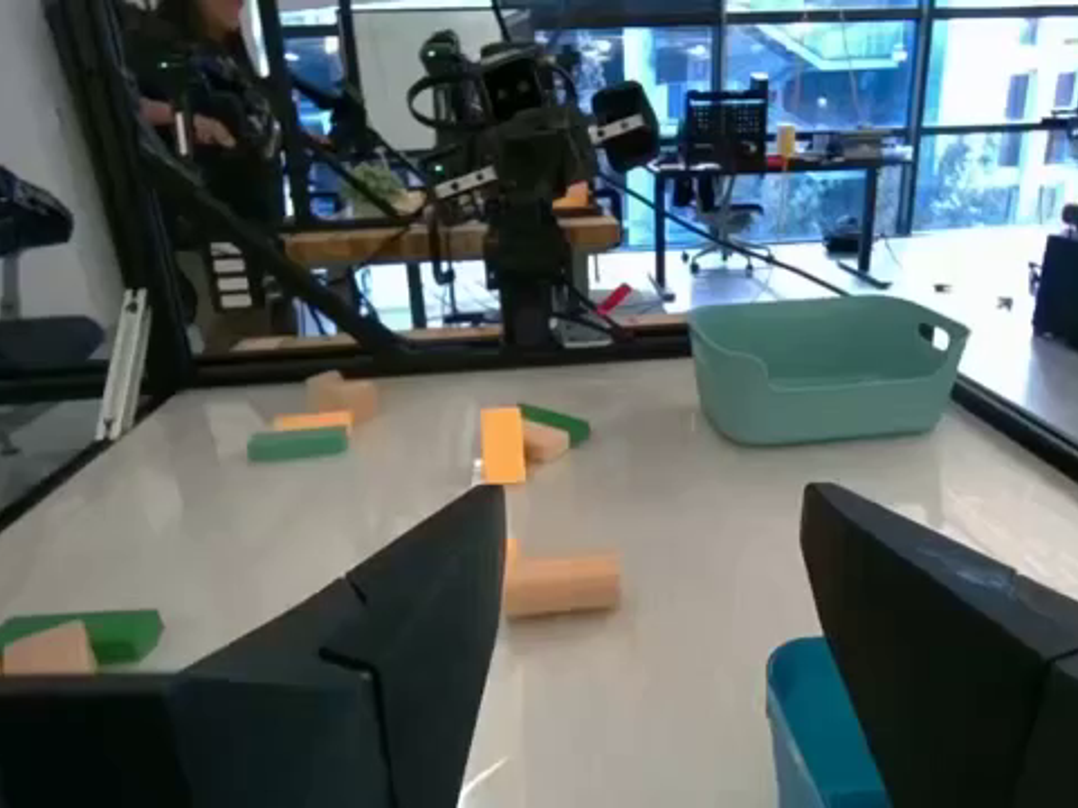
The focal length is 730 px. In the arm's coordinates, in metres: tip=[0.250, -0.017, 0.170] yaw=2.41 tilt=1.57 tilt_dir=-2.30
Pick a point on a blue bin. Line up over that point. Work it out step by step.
Blue bin: pixel (834, 773)
Spot straight below the gripper: below the picture
Offset right in the picture ≈ 0.070 m
Offset up in the picture ≈ 0.106 m
Picture right, in the arm's axes = (cos(yaw), sin(yaw)) = (cos(2.41), sin(2.41)) = (-0.744, 0.668)
Picture up, in the arm's axes = (-sin(yaw), cos(yaw)) = (-0.668, -0.744)
Move = offset right * picture right + offset up * picture up = 0.070 * (-0.744, 0.668) + 0.106 * (-0.668, -0.744) = (-0.123, -0.032) m
New position = tip + move = (0.250, -0.017) + (-0.123, -0.032) = (0.127, -0.049) m
Length of the move = sqrt((-0.123)^2 + (-0.032)^2) = 0.127 m
Already lined up (within 0.02 m)? 0.127 >= 0.02, so no
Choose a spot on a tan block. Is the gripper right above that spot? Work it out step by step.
Tan block: pixel (55, 652)
Spot straight below the gripper: below the picture
Offset right in the picture ≈ -0.256 m
Offset up in the picture ≈ 0.161 m
Picture right, in the arm's axes = (cos(yaw), sin(yaw)) = (cos(2.41), sin(2.41)) = (-0.744, 0.668)
Picture up, in the arm's axes = (-sin(yaw), cos(yaw)) = (-0.668, -0.744)
Move = offset right * picture right + offset up * picture up = -0.256 * (-0.744, 0.668) + 0.161 * (-0.668, -0.744) = (0.083, -0.291) m
New position = tip + move = (0.250, -0.017) + (0.083, -0.291) = (0.333, -0.308) m
Length of the move = sqrt(0.083^2 + (-0.291)^2) = 0.303 m
Lined up (within 0.02 m)? 0.303 >= 0.02, so no
